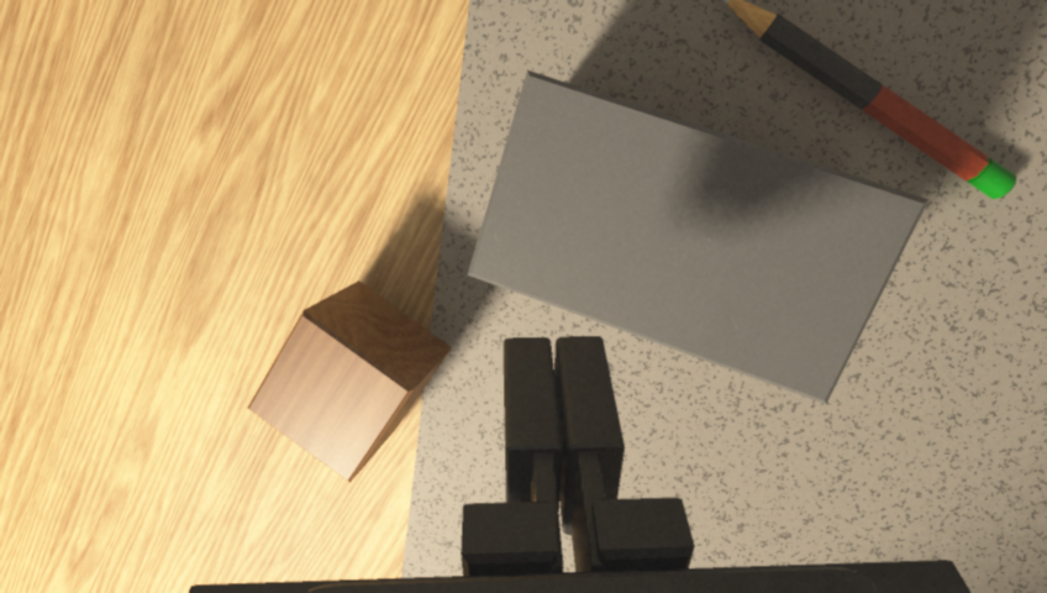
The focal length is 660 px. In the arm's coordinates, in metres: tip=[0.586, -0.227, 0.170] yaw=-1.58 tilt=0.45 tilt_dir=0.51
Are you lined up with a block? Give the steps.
Block: pixel (690, 236)
Going straight down, the gripper lands at: (601, 262)
Error right in the image ≈ 0.029 m
Error up in the image ≈ 0.024 m
Image right, in the arm's axes = (cos(yaw), sin(yaw)) = (cos(-1.58), sin(-1.58)) = (-0.009, -1.000)
Image up, in the arm's axes = (-sin(yaw), cos(yaw)) = (1.000, -0.009)
Move = error right * image right + error up * image up = 0.029 * (-0.009, -1.000) + 0.024 * (1.000, -0.009) = (0.024, -0.029) m
Target = tip + move = (0.586, -0.227) + (0.024, -0.029) = (0.610, -0.256) m
Distance to move = sqrt(0.024^2 + (-0.029)^2) = 0.038 m
Lined up (within 0.02 m)? 0.038 >= 0.02, so no
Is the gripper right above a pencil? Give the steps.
Pencil: pixel (877, 100)
Going straight down, the gripper lands at: (601, 262)
Error right in the image ≈ 0.088 m
Error up in the image ≈ 0.059 m
Image right, in the arm's axes = (cos(yaw), sin(yaw)) = (cos(-1.58), sin(-1.58)) = (-0.009, -1.000)
Image up, in the arm's axes = (-sin(yaw), cos(yaw)) = (1.000, -0.009)
Move = error right * image right + error up * image up = 0.088 * (-0.009, -1.000) + 0.059 * (1.000, -0.009) = (0.058, -0.089) m
Target = tip + move = (0.586, -0.227) + (0.058, -0.089) = (0.644, -0.316) m
Distance to move = sqrt(0.058^2 + (-0.089)^2) = 0.106 m
Lined up (within 0.02 m)? 0.106 >= 0.02, so no
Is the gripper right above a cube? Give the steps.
Cube: pixel (347, 377)
Going straight down, the gripper lands at: (601, 262)
Error right in the image ≈ -0.086 m
Error up in the image ≈ -0.034 m
Image right, in the arm's axes = (cos(yaw), sin(yaw)) = (cos(-1.58), sin(-1.58)) = (-0.009, -1.000)
Image up, in the arm's axes = (-sin(yaw), cos(yaw)) = (1.000, -0.009)
Move = error right * image right + error up * image up = -0.086 * (-0.009, -1.000) + (-0.034) * (1.000, -0.009) = (-0.033, 0.086) m
Target = tip + move = (0.586, -0.227) + (-0.033, 0.086) = (0.553, -0.141) m
Distance to move = sqrt((-0.033)^2 + 0.086^2) = 0.092 m
Lined up (within 0.02 m)? 0.092 >= 0.02, so no
